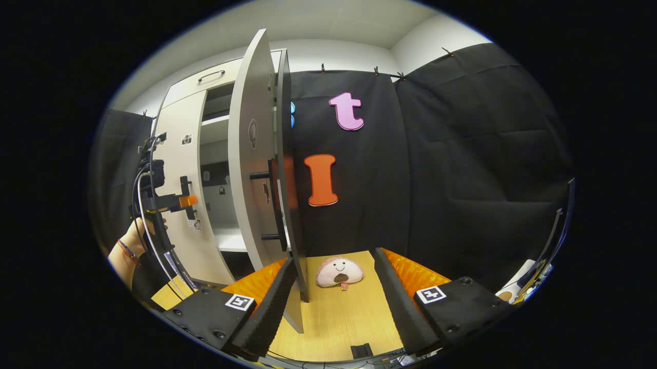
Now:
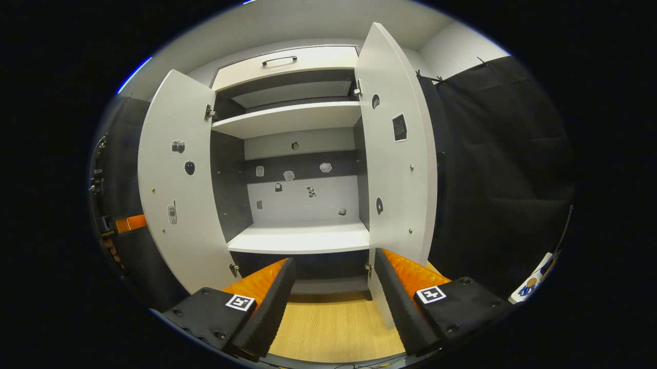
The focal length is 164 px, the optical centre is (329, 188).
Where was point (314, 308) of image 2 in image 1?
hidden
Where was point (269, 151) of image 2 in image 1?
[214, 158]
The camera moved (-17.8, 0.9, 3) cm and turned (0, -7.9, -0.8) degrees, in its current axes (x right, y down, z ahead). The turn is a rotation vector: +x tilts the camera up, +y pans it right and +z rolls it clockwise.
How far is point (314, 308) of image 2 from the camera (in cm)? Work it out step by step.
Match in image 1: hidden, so can't triangulate
Depth ≈ 45.1 cm
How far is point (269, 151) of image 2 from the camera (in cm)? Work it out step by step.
Match in image 1: (214, 158)
Lens distortion: too large to triangulate
Depth ≈ 61.9 cm
